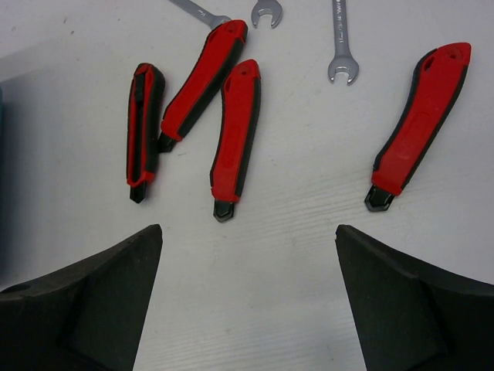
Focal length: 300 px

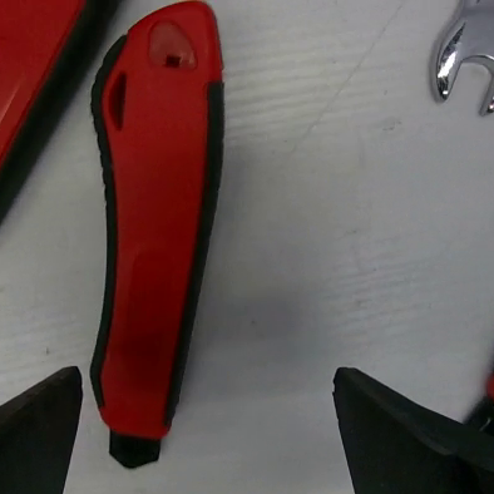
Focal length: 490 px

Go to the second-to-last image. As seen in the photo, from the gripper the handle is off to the right.
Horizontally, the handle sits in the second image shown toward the left.
